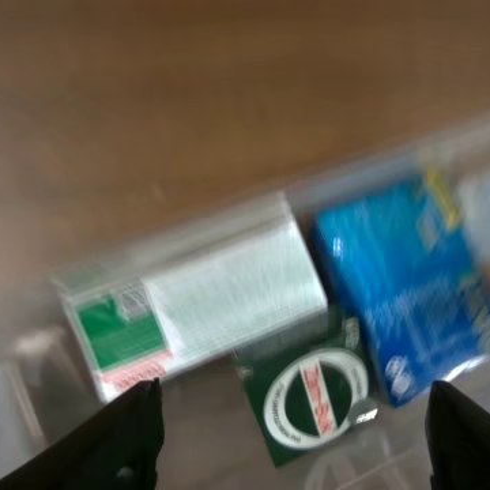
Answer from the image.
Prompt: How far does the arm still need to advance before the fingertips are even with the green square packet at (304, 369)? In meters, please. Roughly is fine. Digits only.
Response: 0.08

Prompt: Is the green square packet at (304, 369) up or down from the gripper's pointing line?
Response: down

